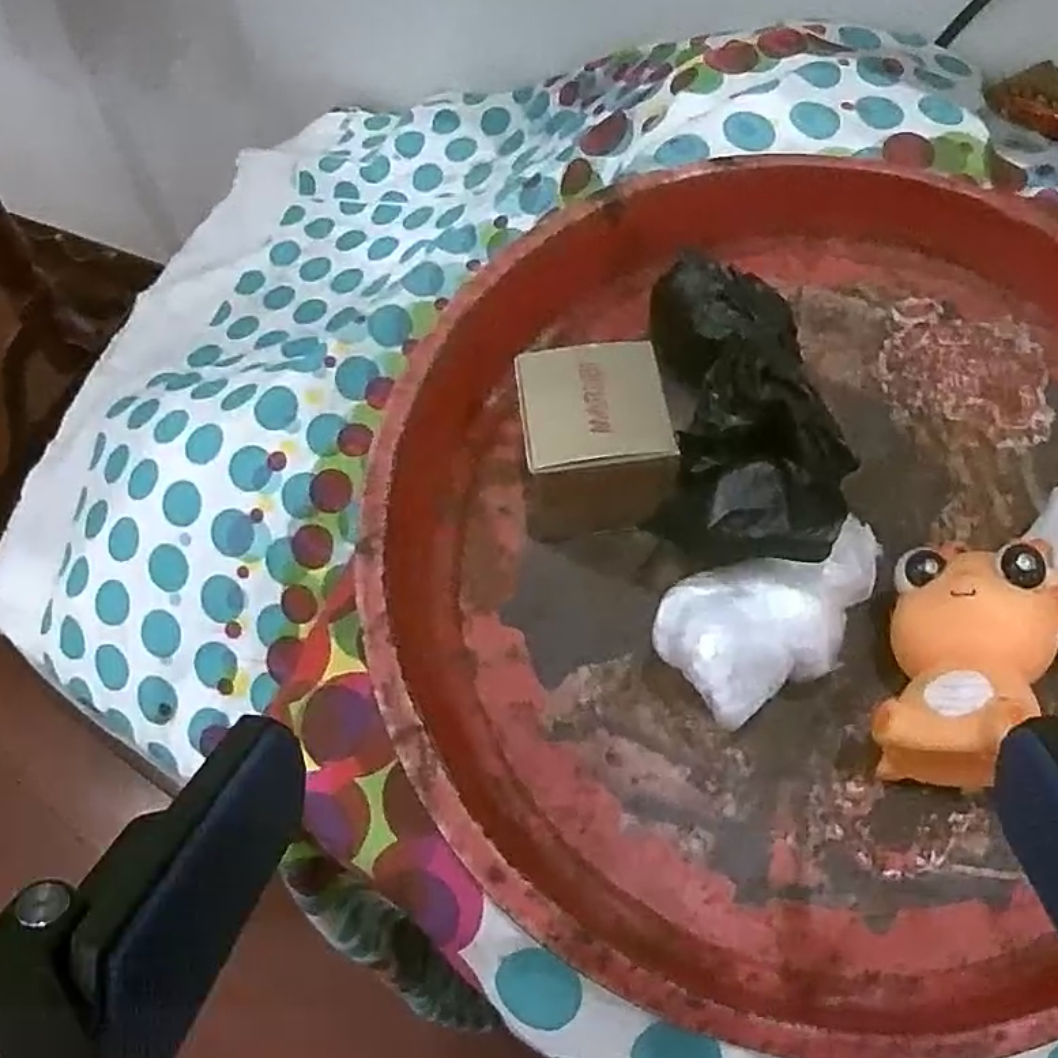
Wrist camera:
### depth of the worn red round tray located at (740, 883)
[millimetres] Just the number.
218

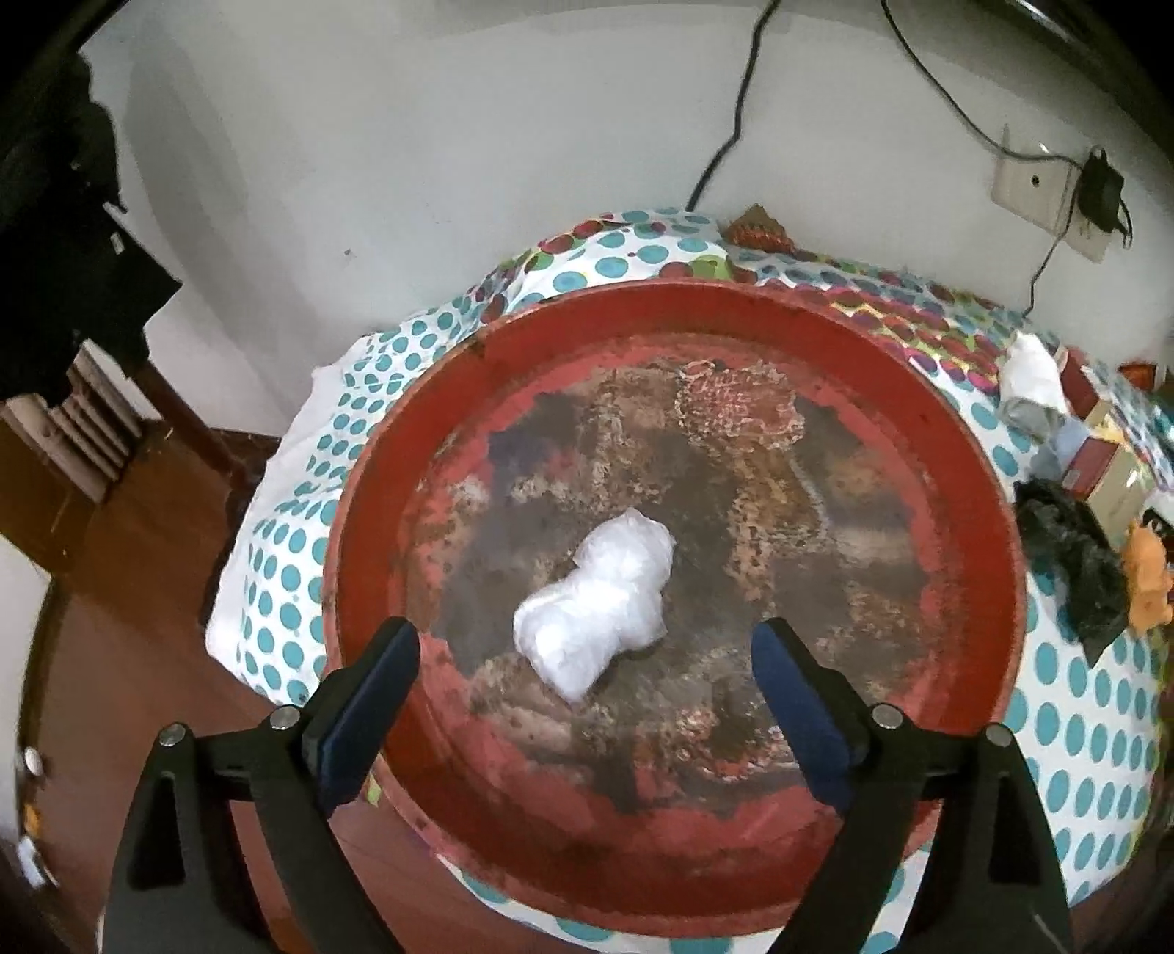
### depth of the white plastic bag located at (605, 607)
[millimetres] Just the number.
155

